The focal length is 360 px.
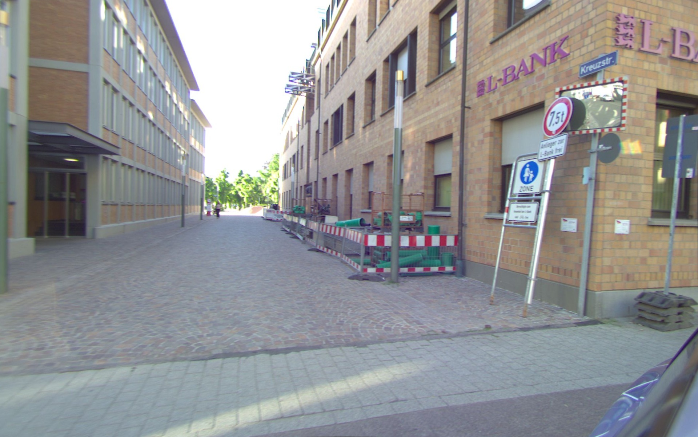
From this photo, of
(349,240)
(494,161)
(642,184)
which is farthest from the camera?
(349,240)

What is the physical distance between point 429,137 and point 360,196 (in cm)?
681

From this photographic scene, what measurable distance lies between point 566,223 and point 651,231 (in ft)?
3.94

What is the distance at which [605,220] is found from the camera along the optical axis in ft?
18.2

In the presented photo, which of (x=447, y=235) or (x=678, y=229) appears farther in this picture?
(x=447, y=235)

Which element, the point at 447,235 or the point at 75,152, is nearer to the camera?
the point at 447,235

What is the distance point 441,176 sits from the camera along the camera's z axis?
36.3 ft

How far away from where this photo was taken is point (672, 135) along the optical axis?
17.7 ft

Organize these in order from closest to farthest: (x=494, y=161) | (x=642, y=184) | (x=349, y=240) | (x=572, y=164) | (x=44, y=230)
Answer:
(x=642, y=184)
(x=572, y=164)
(x=494, y=161)
(x=349, y=240)
(x=44, y=230)

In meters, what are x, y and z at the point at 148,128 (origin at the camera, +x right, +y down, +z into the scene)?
(-12.53, -5.32, 23.12)

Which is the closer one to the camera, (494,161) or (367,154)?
(494,161)

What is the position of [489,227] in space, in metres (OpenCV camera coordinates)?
(3.24, 0.28, 8.03)

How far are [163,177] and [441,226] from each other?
2385cm

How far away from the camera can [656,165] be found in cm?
654

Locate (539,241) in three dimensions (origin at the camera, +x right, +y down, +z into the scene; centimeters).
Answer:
(300, 41, 554)

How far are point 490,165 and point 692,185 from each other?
3.46 metres

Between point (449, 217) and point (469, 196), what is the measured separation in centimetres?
101

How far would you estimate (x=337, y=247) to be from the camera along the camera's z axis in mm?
12485

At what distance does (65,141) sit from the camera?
40.7 ft

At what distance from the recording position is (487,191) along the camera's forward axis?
8.14 metres

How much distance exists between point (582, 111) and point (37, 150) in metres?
18.2

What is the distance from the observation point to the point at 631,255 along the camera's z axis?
223 inches

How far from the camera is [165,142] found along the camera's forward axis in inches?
1099
